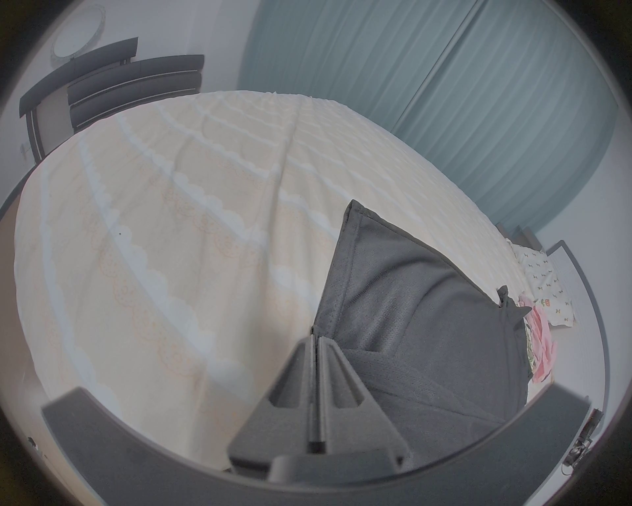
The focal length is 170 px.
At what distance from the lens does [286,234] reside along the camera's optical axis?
14.8 cm

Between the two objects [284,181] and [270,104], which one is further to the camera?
[270,104]

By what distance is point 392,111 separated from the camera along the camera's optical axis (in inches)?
39.01

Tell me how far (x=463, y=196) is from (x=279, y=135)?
108.4 cm

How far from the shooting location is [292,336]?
104mm

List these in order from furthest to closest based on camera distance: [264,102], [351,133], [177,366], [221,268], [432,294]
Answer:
[351,133], [264,102], [432,294], [221,268], [177,366]

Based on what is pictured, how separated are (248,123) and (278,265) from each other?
307 mm

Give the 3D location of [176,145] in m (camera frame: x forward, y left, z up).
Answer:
(0.164, 0.184, 0.143)

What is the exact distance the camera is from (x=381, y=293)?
0.469 ft

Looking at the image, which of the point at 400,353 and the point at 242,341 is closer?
the point at 242,341

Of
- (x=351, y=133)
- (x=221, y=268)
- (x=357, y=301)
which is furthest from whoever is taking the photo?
(x=351, y=133)

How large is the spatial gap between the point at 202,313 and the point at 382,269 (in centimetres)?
15.0

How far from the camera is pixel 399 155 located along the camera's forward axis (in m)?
0.525

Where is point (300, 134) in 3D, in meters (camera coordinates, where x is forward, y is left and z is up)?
(0.296, 0.029, 0.233)

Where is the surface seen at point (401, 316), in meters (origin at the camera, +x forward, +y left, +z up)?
(0.135, -0.076, -0.055)

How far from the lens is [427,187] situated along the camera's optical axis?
435 millimetres

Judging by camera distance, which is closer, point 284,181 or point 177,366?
point 177,366

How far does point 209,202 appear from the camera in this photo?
0.137 meters

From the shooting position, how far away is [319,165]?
242mm

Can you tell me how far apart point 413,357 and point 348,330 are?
0.229ft

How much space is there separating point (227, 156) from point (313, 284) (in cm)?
19.1

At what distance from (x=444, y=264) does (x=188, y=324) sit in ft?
0.961

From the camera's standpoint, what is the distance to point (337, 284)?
0.436ft
